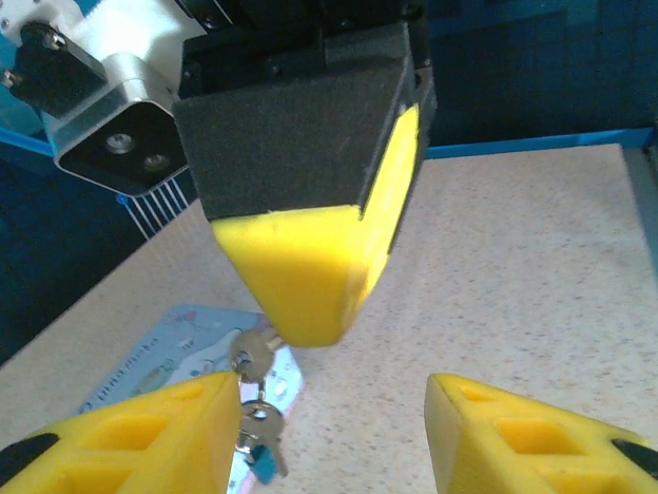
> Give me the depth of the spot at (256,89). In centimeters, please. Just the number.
9.4
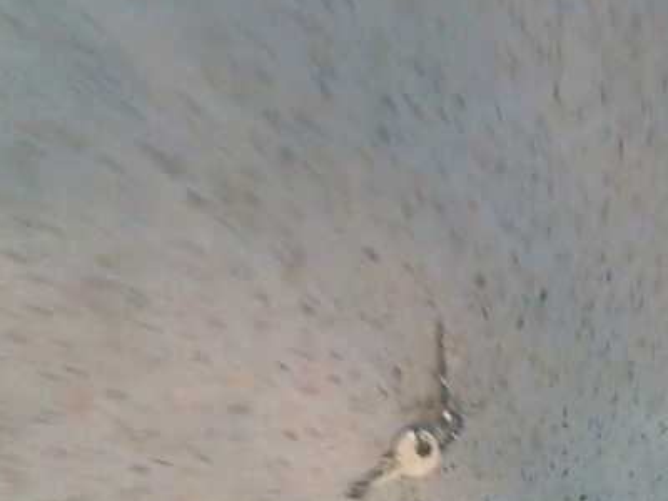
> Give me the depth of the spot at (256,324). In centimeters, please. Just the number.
16.4
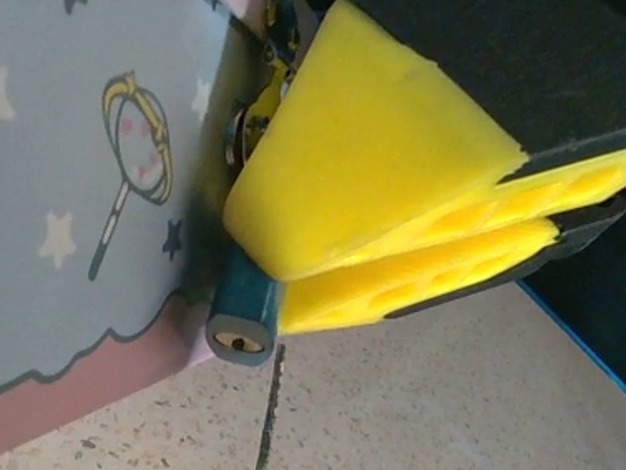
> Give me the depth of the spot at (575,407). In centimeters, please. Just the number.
54.3
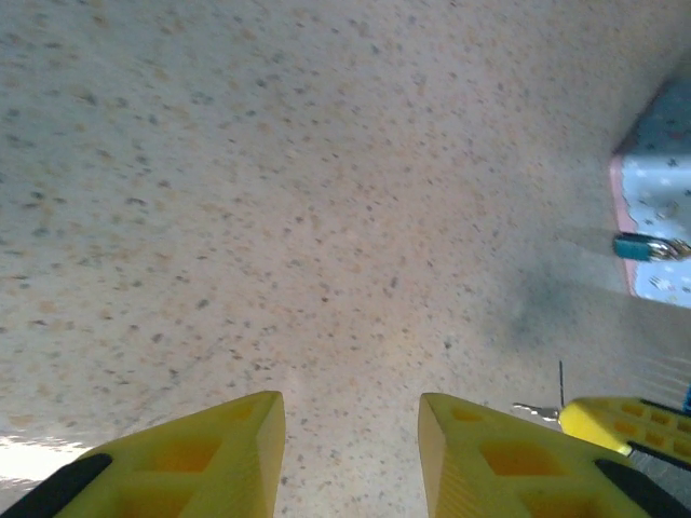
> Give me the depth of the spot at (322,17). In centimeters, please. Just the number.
15.9
